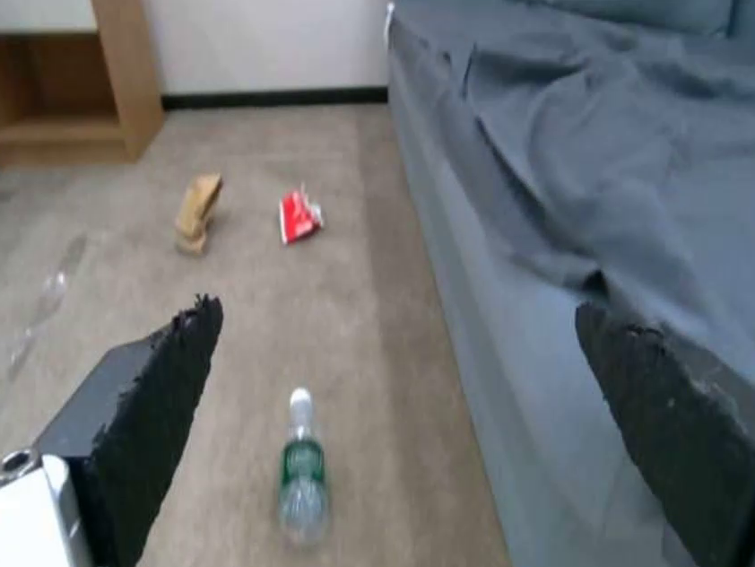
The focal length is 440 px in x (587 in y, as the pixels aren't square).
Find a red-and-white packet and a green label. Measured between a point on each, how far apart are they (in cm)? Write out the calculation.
Red-and-white packet: pixel (299, 214), depth ≈ 105.4 cm
Green label: pixel (302, 459), depth ≈ 54.5 cm
Offset in the image plane ≈ 33.0 cm
Depth offset = 105.4 - 54.5 = 50.9 cm
Straight-line distance = √(offset in the image plane² + depth offset²) = √(33.0² + 50.9²) = 60.7 cm
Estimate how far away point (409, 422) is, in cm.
67.3
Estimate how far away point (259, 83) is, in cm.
164.1
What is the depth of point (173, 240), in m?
1.032
